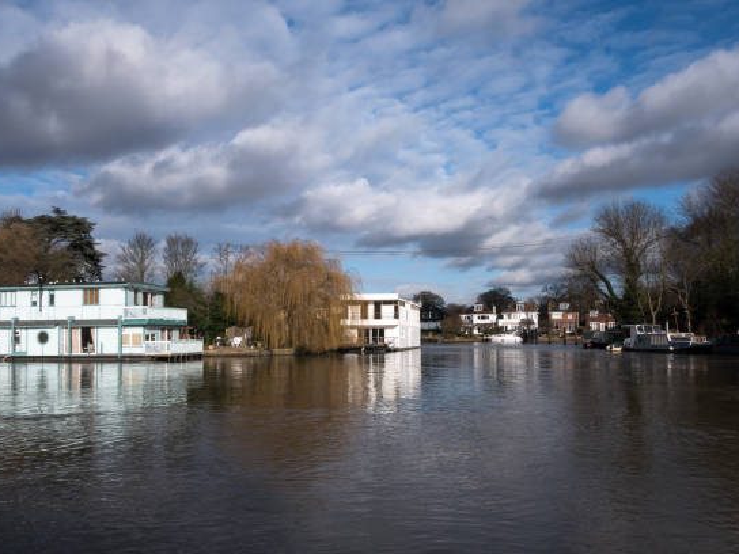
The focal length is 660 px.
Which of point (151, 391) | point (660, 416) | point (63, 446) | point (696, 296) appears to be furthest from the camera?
point (696, 296)

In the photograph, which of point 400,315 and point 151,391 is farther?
point 400,315

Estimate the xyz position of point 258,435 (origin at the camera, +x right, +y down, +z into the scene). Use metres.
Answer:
(-2.30, 3.28, 13.55)

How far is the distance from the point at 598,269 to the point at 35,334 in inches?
2092

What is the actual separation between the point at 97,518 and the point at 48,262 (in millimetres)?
60128

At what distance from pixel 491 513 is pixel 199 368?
31194 millimetres

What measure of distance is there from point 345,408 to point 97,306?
33340 mm

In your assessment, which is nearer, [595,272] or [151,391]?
[151,391]

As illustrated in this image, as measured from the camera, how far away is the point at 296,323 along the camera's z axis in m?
53.4

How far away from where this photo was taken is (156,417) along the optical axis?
16.2m

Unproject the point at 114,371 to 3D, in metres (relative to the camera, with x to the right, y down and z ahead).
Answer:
(-13.52, 5.01, 34.48)

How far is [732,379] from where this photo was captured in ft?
93.2

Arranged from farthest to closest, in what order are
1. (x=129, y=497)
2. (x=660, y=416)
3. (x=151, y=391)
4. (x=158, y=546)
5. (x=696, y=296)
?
(x=696, y=296)
(x=151, y=391)
(x=660, y=416)
(x=129, y=497)
(x=158, y=546)

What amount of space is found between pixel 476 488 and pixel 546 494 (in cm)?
98

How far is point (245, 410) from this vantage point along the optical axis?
1752cm

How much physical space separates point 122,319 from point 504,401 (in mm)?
32589

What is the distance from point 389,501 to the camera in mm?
8642

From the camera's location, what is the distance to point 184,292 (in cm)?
6406

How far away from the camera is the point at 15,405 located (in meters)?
19.1

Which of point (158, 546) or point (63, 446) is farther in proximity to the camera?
point (63, 446)

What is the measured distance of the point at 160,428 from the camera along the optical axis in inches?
570

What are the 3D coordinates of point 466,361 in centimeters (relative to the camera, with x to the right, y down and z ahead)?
(661, 580, 4493)

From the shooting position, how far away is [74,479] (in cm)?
975
